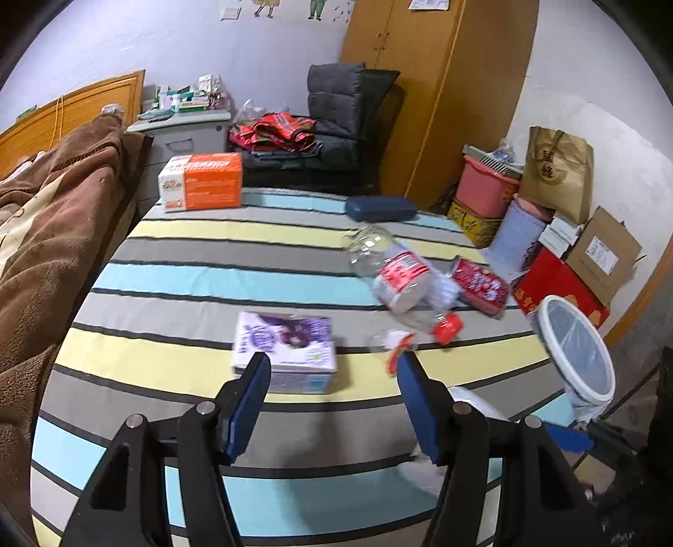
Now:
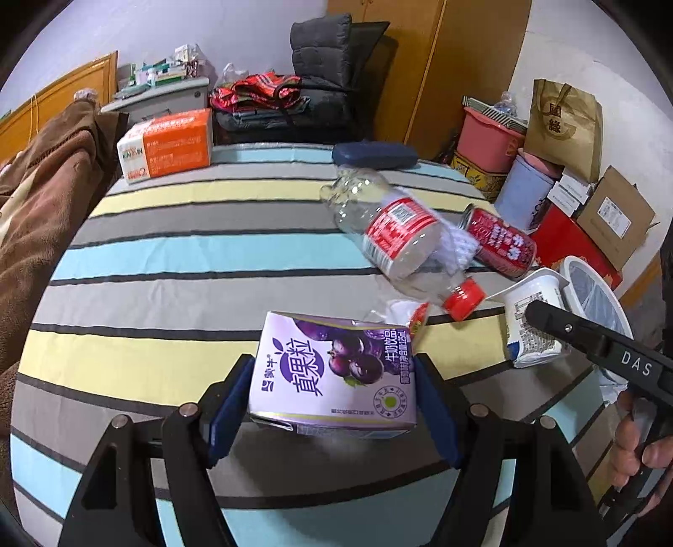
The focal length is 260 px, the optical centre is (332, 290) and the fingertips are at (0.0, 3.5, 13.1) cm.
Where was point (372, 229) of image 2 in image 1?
[384, 271]
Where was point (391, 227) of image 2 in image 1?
[400, 270]
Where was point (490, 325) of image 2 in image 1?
[469, 351]
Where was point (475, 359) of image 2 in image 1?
[455, 377]
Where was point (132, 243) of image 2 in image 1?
[176, 267]
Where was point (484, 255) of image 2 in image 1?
[467, 297]
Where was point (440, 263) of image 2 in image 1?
[430, 303]
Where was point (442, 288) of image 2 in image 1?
[431, 320]
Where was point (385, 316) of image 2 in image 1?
[385, 341]
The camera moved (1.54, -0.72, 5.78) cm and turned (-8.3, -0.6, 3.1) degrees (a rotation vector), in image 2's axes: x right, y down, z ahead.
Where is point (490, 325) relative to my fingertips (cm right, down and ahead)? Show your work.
Match in image 1: (469, 351)
Lens distortion: too large to triangulate
Estimated depth ≈ 19.2 cm
Right of the camera ≈ 13.6 cm
Down from the camera ≈ 3.0 cm
Offset = (right, down, depth) - fingertips = (13.6, 3.0, 19.2) - (0.0, 3.5, 13.1) = (13.6, -0.5, 6.1) cm
Between the fingers? no
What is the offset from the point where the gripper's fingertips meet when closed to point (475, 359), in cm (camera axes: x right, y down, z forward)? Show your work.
Match in image 1: (455, 377)
Lens distortion: too large to triangulate
Estimated depth ≈ 16.8 cm
Right of the camera ≈ 10.7 cm
Down from the camera ≈ 5.2 cm
Offset = (right, down, depth) - fingertips = (10.7, 5.2, 16.8) - (0.0, 3.5, 13.1) = (10.7, 1.7, 3.7) cm
Between the fingers? no
